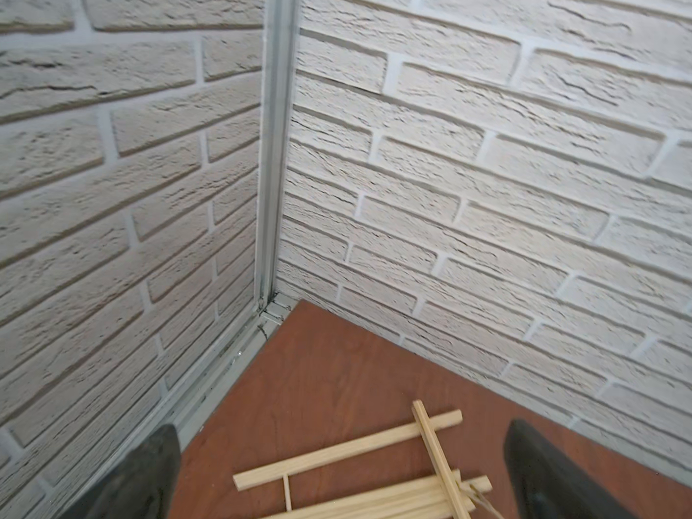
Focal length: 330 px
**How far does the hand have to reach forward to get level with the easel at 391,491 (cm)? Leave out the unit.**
18.6

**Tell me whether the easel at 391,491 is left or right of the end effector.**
right

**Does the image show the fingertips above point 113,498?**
yes

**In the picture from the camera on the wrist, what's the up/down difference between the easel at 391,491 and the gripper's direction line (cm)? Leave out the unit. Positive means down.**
+37.7

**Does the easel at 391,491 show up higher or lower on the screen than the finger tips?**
lower

